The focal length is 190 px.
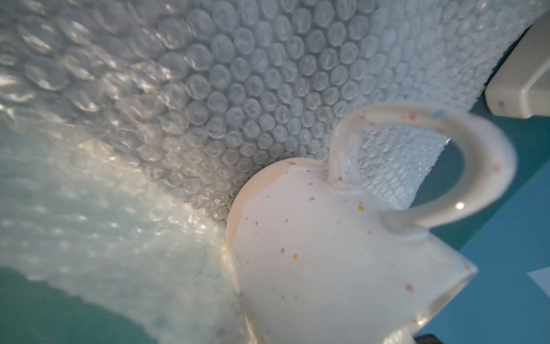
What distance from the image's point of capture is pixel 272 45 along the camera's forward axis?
0.300 ft

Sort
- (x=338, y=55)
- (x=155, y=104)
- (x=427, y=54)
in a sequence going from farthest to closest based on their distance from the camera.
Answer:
(x=427, y=54) → (x=338, y=55) → (x=155, y=104)

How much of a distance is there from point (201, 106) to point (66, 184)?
6.6 cm

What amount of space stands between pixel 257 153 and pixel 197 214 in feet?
0.174

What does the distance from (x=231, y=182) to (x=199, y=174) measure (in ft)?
0.065

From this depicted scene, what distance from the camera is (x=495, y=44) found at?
0.147 meters

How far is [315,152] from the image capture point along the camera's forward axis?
0.135 m

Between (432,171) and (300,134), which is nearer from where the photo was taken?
(300,134)

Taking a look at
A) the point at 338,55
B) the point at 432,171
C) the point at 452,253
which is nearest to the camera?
the point at 452,253

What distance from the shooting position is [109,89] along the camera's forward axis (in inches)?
3.03

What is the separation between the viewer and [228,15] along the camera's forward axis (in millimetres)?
80

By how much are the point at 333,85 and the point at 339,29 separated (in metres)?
0.025

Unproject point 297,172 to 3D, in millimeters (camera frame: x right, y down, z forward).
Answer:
(12, -2, 96)

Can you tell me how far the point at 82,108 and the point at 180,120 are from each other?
35 mm

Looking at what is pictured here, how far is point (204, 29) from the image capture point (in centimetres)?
7.9

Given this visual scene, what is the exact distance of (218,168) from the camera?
11.3cm

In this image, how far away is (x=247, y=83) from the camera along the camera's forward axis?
0.096 meters

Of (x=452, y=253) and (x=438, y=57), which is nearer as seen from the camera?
(x=452, y=253)

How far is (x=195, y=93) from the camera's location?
89 mm

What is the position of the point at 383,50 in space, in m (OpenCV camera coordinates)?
(0.066, -0.070, 0.114)

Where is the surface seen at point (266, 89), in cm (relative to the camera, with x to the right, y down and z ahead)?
(-0.3, -4.3, 10.0)

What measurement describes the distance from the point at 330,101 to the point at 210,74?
0.232 ft
